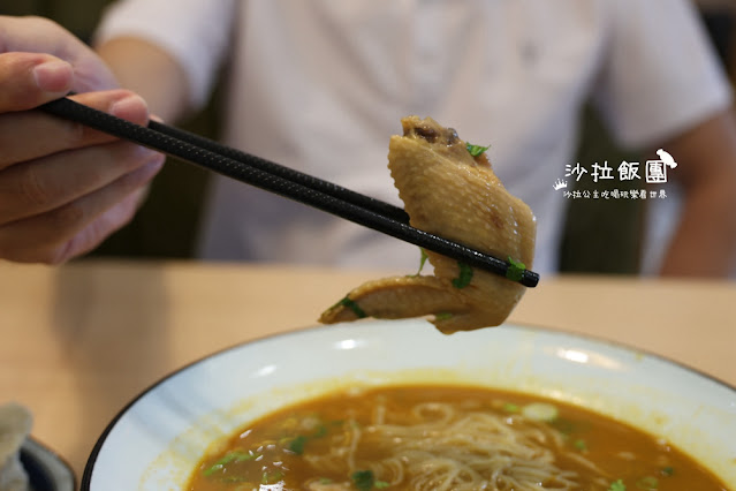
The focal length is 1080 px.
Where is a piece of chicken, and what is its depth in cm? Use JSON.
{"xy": [450, 216], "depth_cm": 38.1}
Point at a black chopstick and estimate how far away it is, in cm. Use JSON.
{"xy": [282, 184], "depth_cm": 37.3}
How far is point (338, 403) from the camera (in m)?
0.46
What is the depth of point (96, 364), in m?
0.51
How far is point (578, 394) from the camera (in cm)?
45.7
